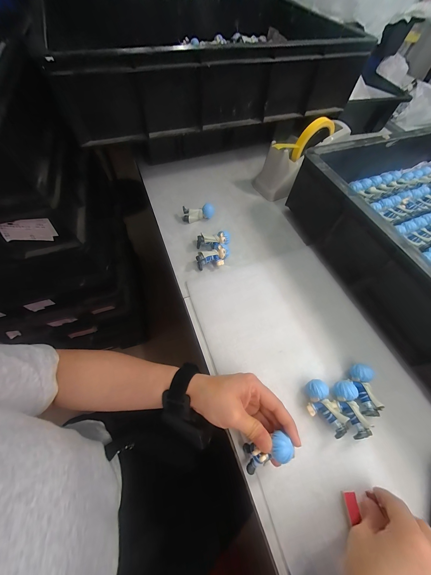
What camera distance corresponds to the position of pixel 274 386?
0.972 feet

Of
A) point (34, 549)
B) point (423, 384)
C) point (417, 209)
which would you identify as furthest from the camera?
point (417, 209)

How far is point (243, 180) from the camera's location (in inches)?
20.97

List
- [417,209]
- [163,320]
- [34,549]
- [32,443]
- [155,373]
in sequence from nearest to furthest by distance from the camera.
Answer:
[34,549] < [32,443] < [155,373] < [417,209] < [163,320]

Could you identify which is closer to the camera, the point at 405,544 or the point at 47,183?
the point at 405,544

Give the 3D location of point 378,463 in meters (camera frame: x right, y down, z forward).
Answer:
(0.195, 0.210, 0.257)

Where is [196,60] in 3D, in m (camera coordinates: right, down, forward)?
(-0.030, -0.353, 0.334)

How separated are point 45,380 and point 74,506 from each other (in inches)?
5.02

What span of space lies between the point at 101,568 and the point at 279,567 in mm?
177

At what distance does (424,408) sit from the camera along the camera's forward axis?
29.1 cm

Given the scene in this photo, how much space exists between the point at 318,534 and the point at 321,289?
30.0cm

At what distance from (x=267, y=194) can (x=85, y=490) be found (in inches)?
22.00

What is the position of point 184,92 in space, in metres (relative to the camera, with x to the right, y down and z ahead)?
(-0.054, -0.334, 0.368)

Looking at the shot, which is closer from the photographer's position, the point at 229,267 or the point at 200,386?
the point at 200,386

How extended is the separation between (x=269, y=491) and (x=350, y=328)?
0.246 meters

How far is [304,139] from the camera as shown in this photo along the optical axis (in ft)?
1.445

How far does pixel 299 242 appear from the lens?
427mm

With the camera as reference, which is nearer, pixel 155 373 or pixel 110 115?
pixel 155 373

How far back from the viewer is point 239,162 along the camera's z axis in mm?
561

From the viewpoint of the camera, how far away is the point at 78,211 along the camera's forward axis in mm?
496

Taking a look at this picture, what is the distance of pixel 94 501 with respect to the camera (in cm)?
22.4

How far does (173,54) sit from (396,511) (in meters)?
0.613

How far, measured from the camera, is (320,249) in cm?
41.0
